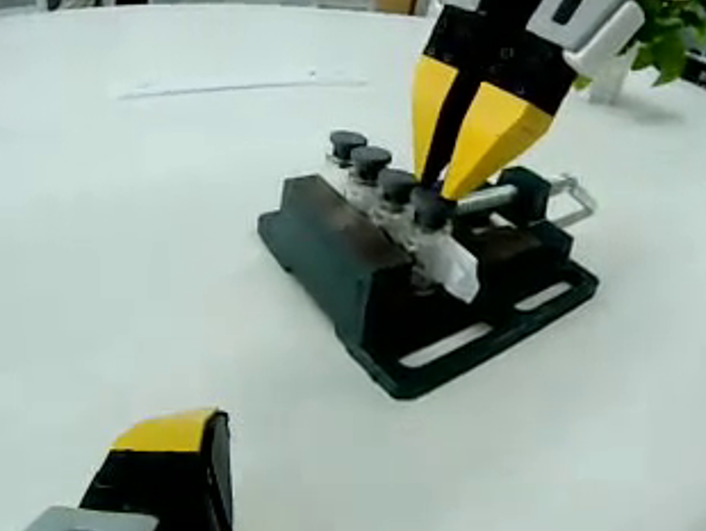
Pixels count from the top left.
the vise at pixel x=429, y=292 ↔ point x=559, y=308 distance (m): 0.084
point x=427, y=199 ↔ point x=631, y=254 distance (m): 0.218
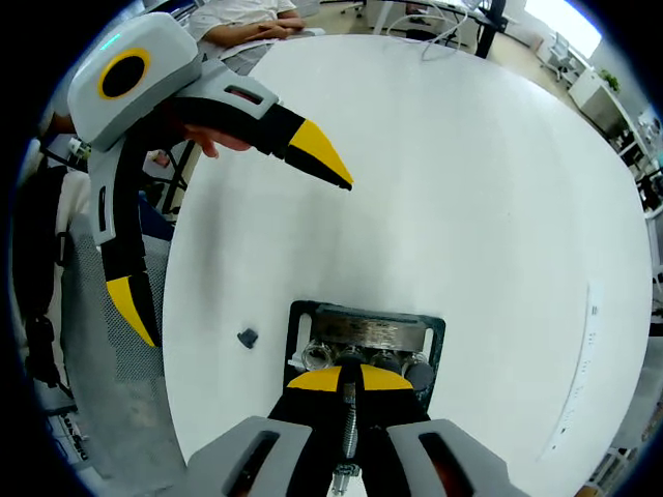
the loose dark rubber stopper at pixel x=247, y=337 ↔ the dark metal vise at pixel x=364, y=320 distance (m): 0.113
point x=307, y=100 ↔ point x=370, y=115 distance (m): 0.090
